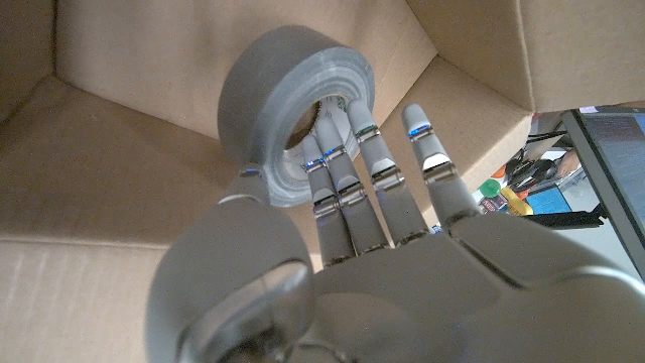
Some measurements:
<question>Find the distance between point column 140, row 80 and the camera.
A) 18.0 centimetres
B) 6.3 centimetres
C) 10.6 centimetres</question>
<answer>A) 18.0 centimetres</answer>
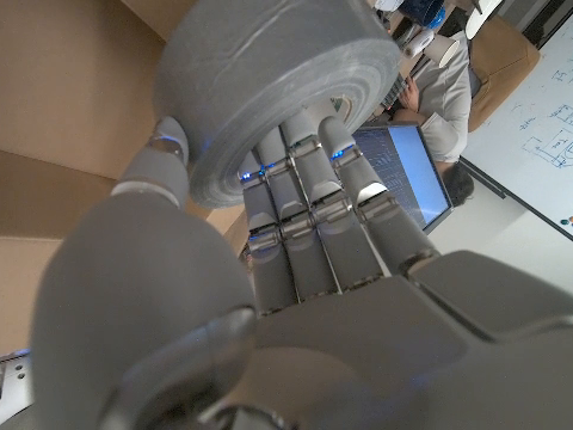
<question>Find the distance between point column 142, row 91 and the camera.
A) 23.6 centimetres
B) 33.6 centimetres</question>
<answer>B) 33.6 centimetres</answer>
